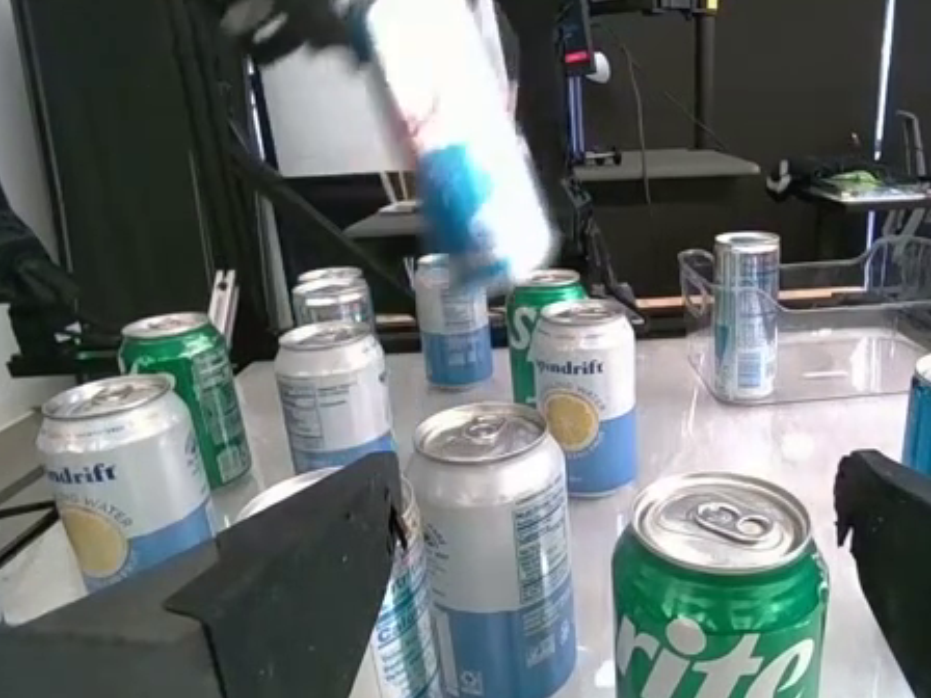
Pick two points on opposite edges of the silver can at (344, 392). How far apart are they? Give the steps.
Actual size ~ 6.1 cm
Edges: (281, 403), (385, 385)
Size in pixels = sqrt((385 - 281)**2 + (403 - 385)**2) = 106 px
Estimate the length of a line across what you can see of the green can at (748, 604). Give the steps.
Actual size ~ 6.0 cm
Edges: (616, 604), (826, 604)
Size in pixels = 826 - 616 = 210 px
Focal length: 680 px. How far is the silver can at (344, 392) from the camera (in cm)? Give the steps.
Distance = focal length * actual size / size in pixels = 680 * 6.1 / 106 = 39.1 cm
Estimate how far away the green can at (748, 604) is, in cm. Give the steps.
Distance = focal length * actual size / size in pixels = 680 * 6.0 / 210 = 19.4 cm
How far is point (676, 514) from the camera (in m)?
0.20
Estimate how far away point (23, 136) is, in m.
2.68
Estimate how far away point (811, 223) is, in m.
2.94
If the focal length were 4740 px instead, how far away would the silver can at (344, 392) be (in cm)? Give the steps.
Distance = focal length * actual size / size in pixels = 4740 * 6.1 / 106 = 272.8 cm
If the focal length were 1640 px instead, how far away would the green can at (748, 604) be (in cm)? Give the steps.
Distance = focal length * actual size / size in pixels = 1640 * 6.0 / 210 = 46.9 cm
